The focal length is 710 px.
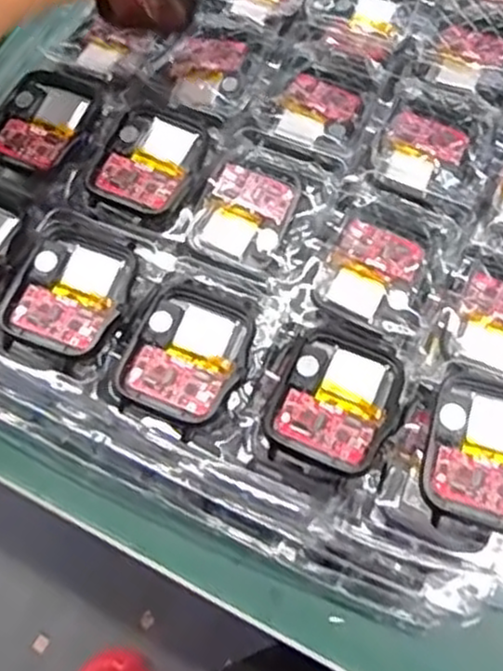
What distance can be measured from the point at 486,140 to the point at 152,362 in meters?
0.154

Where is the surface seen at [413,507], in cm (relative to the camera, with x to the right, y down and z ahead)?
(5.2, 5.3, 23.9)

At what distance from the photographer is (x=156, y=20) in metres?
0.256

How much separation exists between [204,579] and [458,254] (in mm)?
158

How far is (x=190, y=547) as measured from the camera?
11.76 inches

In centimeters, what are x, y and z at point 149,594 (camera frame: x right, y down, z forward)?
(-12.3, 30.9, 98.1)

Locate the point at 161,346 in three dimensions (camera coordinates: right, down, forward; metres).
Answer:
(-0.030, 0.002, 0.246)

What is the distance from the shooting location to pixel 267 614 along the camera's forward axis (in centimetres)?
29.1

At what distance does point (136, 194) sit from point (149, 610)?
2.652 ft

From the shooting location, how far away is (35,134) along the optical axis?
27.6cm

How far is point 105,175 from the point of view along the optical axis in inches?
10.52

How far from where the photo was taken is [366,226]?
0.864ft

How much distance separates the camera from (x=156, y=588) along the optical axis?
978mm

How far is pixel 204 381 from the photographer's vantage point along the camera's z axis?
24.0cm

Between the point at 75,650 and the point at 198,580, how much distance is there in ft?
2.497

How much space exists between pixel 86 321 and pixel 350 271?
9.6 cm

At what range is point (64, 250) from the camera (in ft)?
0.852
